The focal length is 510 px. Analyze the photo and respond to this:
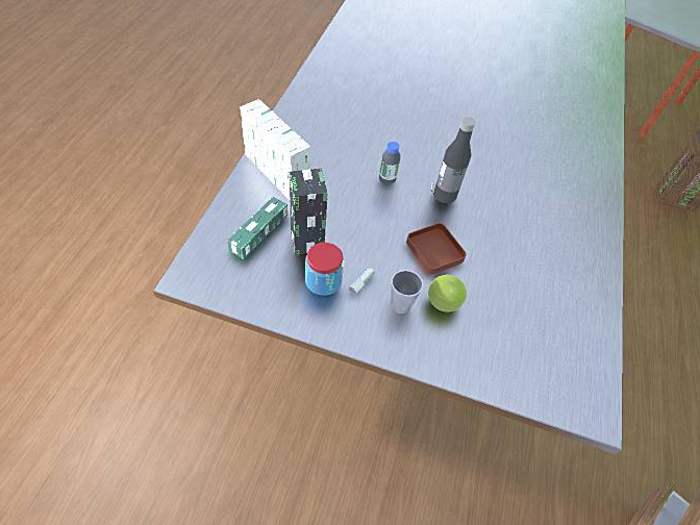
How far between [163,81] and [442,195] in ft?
6.241

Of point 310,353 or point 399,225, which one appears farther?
point 310,353

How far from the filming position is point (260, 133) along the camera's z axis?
124.1 centimetres

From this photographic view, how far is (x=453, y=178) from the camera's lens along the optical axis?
4.138ft

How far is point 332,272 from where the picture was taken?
1.072m

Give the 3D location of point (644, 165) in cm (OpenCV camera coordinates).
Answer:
(131.0, -43.7, 242.8)

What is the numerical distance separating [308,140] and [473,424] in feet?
3.289

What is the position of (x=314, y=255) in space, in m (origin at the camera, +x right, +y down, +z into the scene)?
(-0.077, -0.014, 1.079)

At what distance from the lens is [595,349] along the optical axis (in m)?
1.110

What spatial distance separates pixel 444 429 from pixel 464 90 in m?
1.051

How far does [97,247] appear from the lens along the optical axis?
192.8 centimetres

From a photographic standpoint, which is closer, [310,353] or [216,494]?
[216,494]

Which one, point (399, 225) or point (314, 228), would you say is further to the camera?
point (399, 225)

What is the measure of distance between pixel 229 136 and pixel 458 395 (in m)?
1.758

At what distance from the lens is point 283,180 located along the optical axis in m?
1.267

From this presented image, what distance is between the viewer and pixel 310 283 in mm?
1111

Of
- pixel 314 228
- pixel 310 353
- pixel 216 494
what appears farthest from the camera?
pixel 310 353

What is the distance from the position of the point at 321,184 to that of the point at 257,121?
0.299 m

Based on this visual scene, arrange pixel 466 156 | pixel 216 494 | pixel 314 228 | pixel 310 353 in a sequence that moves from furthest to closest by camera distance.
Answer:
1. pixel 310 353
2. pixel 216 494
3. pixel 466 156
4. pixel 314 228

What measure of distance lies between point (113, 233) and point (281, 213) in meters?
1.073

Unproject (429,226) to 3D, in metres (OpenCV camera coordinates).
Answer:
(0.188, -0.086, 1.251)

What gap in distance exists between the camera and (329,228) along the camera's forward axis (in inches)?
49.28

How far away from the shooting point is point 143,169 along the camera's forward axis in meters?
2.197
